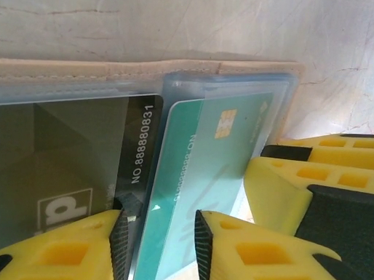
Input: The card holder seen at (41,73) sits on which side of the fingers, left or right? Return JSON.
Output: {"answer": "left"}
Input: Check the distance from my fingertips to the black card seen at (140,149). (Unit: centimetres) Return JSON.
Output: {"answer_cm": 2.8}
